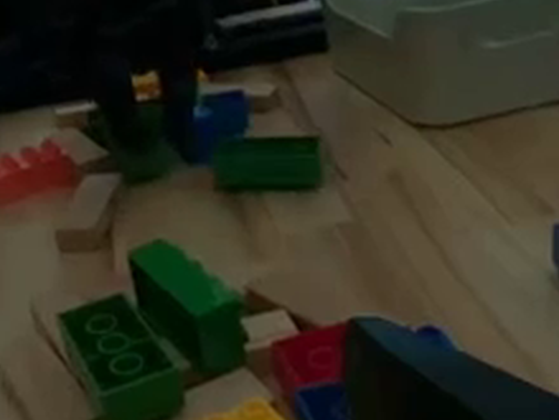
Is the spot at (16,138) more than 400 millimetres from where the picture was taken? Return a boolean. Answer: True
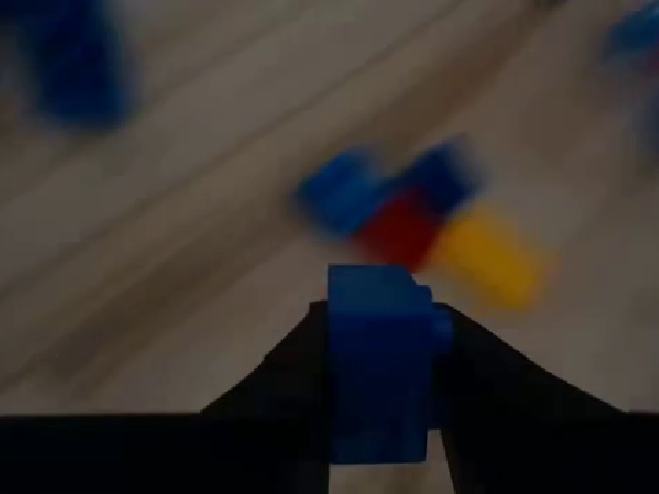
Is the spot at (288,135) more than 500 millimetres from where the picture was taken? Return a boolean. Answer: False
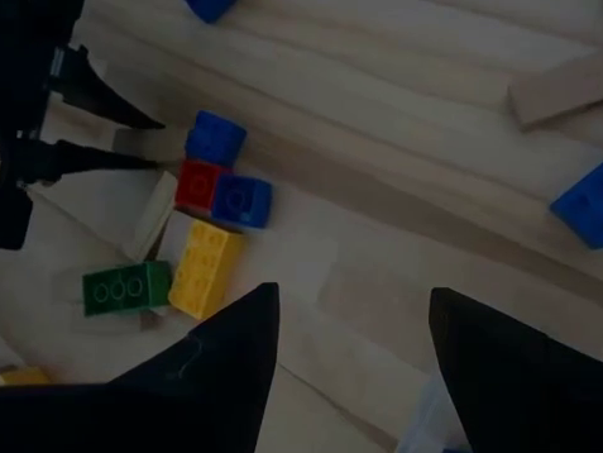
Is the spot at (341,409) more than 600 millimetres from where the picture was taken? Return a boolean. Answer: False
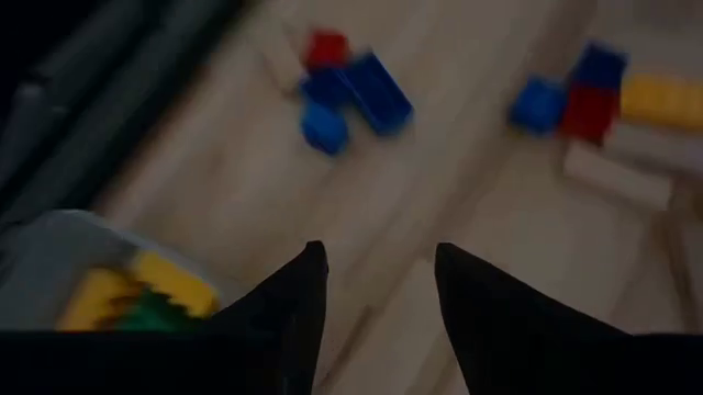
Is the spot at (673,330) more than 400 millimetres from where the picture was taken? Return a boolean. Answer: False
